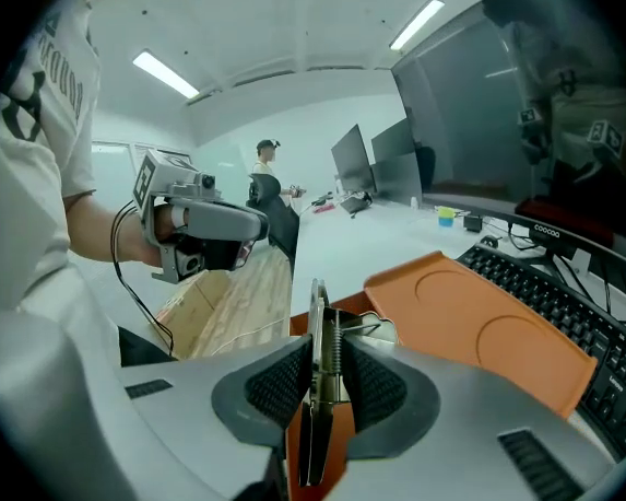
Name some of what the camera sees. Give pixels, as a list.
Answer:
- orange container (482, 325)

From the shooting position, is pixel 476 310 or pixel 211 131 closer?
pixel 476 310

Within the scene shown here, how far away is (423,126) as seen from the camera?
279 millimetres

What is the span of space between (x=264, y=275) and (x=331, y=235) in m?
1.906

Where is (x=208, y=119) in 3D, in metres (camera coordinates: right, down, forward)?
(-2.143, -2.606, 2.546)

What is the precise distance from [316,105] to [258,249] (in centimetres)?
312.2

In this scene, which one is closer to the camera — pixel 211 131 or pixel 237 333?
pixel 237 333

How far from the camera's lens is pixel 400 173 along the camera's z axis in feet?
2.372

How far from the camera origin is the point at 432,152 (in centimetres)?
29.4

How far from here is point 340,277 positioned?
40.3 cm

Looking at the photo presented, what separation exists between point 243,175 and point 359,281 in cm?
337.5

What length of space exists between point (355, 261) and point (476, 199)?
1.059 feet

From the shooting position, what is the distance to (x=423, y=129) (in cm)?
28.5

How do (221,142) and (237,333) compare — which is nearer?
(237,333)

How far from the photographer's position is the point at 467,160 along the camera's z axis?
21.5 centimetres

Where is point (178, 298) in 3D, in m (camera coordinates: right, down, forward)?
(-1.418, 0.486, 1.456)

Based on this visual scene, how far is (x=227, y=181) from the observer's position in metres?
2.976

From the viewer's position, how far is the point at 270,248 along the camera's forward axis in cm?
341.8
